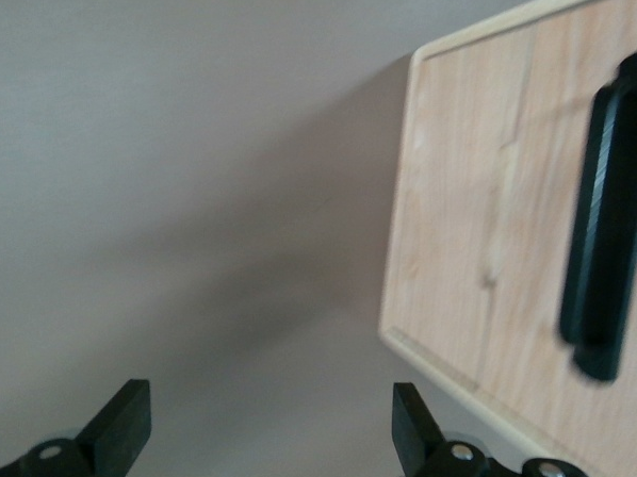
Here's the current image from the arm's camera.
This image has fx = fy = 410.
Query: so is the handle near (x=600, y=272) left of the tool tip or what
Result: no
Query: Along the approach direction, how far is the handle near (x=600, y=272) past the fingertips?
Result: Looks like 3.6 in.
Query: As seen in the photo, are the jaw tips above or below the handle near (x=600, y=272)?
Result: In the photo, the jaw tips are below the handle near (x=600, y=272).
